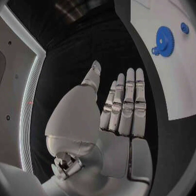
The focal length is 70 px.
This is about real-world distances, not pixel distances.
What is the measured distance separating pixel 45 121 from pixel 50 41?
138.4cm

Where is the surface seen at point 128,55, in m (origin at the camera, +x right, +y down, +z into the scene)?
(0.362, -0.386, 0.659)

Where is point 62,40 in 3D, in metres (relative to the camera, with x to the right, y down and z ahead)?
(-0.788, -1.019, 1.097)

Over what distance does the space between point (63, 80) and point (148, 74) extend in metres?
0.930

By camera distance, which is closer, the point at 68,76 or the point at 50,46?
the point at 68,76

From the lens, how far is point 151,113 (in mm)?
421

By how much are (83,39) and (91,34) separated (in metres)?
0.151

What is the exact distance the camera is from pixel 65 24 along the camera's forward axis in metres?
0.834

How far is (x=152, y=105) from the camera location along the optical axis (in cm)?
43.1

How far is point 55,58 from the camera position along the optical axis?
40.07 inches

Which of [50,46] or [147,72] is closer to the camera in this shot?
[147,72]

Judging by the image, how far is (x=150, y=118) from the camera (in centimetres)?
41.5

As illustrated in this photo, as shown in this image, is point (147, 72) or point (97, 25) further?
point (97, 25)

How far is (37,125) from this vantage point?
0.795 metres

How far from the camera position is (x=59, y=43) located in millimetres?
1131

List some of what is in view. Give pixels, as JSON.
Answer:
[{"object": "blue gear", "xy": [165, 40]}]

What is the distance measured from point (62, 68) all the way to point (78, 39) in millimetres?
509

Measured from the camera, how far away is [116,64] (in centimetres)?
67.7
